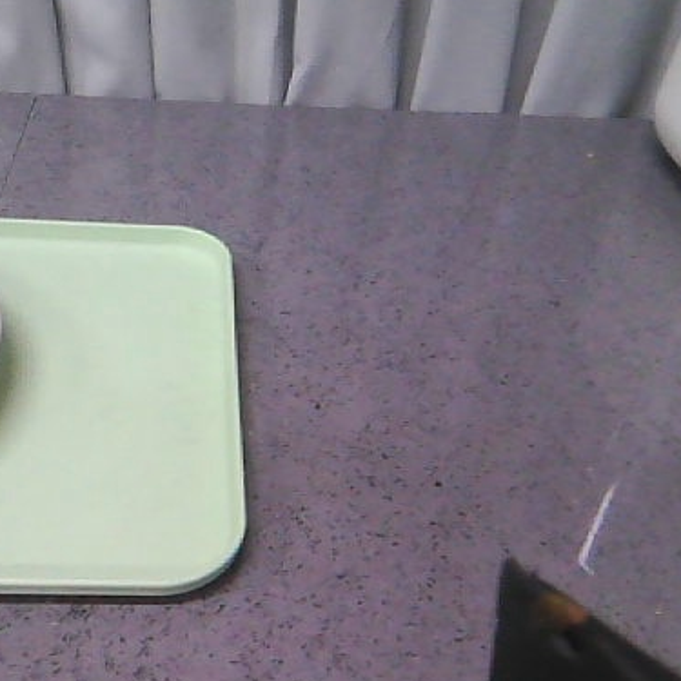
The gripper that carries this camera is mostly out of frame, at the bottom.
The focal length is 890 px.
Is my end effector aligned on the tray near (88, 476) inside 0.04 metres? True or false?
false
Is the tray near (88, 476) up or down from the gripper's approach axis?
down
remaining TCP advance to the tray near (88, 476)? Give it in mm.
250
